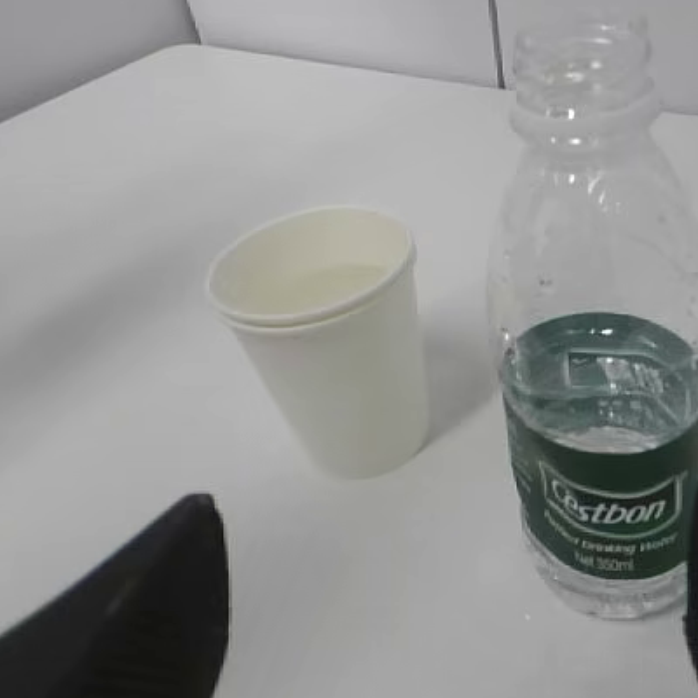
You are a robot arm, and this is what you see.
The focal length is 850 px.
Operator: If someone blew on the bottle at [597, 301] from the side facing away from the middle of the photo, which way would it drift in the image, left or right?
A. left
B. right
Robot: A
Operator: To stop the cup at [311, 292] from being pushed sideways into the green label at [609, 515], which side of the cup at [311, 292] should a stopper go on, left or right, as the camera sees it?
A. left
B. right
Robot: B
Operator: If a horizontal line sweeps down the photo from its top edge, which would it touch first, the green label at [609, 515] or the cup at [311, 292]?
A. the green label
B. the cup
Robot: B
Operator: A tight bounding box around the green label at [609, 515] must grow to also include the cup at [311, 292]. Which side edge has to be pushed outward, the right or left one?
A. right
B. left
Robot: B
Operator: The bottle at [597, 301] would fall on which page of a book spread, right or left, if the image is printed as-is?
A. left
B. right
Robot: B
